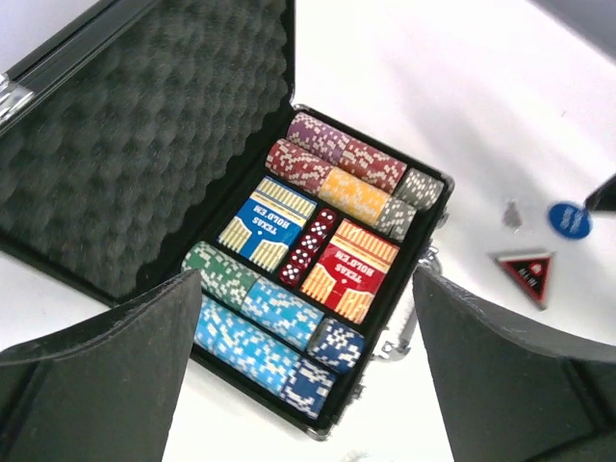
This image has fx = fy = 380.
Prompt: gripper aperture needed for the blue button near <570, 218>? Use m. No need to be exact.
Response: About 0.05 metres, judging by the image.

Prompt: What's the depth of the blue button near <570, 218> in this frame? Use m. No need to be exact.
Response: Estimated at 0.44 metres.

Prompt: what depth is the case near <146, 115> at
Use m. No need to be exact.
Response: Roughly 0.26 metres from the viewpoint.

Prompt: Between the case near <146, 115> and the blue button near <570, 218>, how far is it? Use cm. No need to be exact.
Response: Roughly 46 centimetres.

